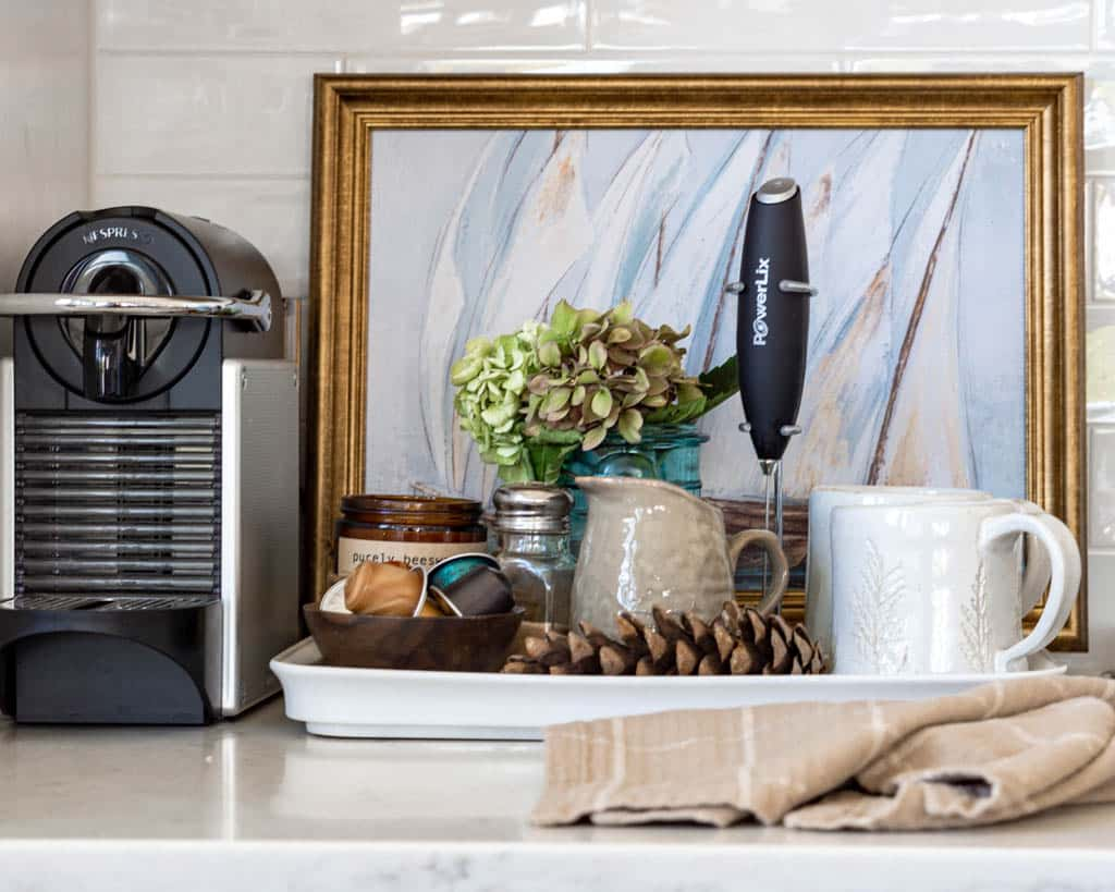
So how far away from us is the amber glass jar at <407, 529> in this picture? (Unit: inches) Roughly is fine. 42in.
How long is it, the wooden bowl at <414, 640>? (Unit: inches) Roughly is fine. 4in.
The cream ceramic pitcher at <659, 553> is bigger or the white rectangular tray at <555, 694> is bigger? The white rectangular tray.
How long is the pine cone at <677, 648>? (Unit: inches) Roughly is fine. 6in.
